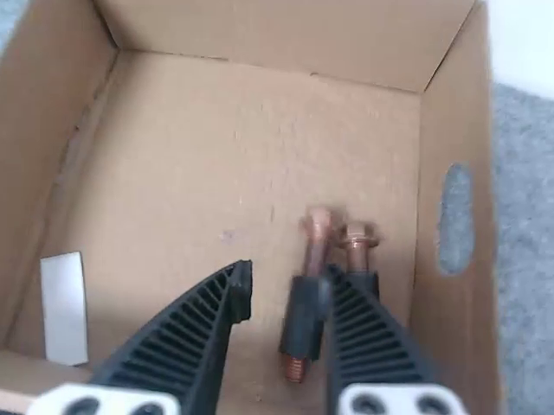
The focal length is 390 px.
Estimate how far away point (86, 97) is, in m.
0.207
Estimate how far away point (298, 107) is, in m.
0.218
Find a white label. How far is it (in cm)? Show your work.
Position in the image: (63, 306)
Edge pixels: (43, 310), (86, 308)
Size in pixels = sqrt((86 - 43)^2 + (310 - 308)^2) = 43 px
True size ≈ 1.9 cm
Distance = focal length * true size / size in pixels = 390 * 1.9 / 43 = 17.2 cm
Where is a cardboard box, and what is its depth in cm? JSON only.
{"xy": [215, 147], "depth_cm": 21.0}
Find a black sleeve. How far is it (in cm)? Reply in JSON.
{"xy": [305, 304], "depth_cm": 16.9}
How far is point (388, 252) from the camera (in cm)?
19.1
